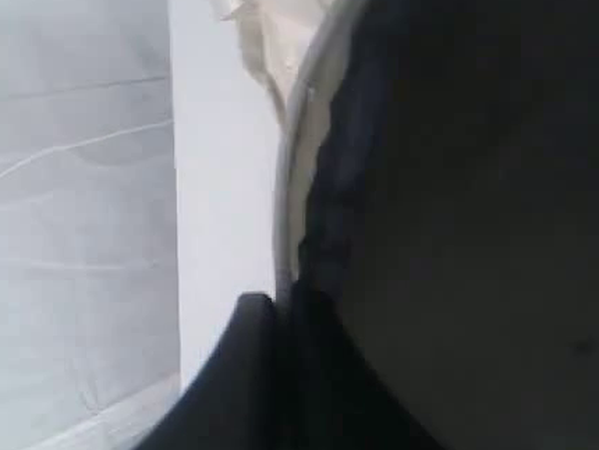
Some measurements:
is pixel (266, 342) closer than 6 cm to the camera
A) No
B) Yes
A
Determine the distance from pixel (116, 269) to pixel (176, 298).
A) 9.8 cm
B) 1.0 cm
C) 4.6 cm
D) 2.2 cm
A
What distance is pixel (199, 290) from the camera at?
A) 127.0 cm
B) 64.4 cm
B
